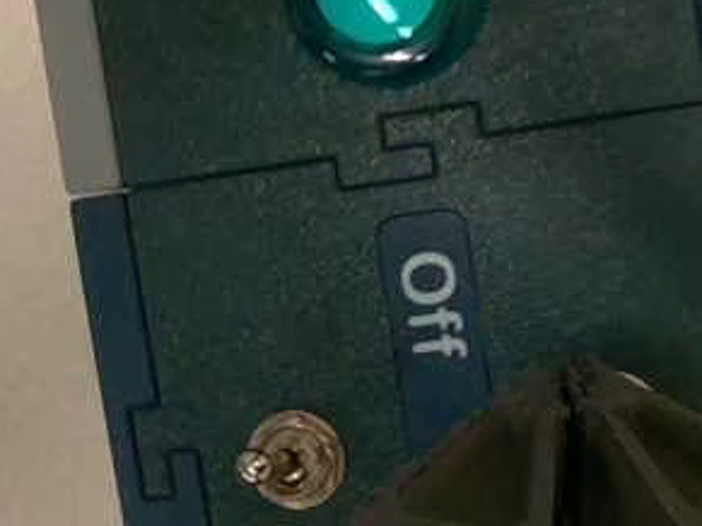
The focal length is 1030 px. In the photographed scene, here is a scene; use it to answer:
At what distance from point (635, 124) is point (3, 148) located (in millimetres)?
178

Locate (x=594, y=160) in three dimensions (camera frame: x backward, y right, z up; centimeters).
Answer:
(-16.3, 4.0, 1.7)

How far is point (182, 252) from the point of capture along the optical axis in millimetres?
179

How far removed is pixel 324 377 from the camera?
176 millimetres

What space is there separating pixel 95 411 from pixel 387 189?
0.460 feet

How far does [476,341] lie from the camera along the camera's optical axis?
0.170 meters

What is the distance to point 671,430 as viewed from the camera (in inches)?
4.17

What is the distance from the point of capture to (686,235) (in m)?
0.161

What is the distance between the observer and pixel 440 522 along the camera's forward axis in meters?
0.087

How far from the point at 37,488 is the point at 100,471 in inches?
0.71

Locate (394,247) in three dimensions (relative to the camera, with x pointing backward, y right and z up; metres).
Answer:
(-0.171, 0.008, 0.003)

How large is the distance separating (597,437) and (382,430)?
67 mm

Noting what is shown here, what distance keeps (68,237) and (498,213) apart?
0.145 metres

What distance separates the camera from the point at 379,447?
0.176 metres

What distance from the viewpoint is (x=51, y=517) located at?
287 millimetres

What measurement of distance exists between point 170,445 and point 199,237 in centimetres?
3.6

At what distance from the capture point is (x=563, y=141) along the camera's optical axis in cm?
16.3

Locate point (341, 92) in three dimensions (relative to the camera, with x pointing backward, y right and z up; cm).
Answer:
(-17.0, -0.1, 2.8)
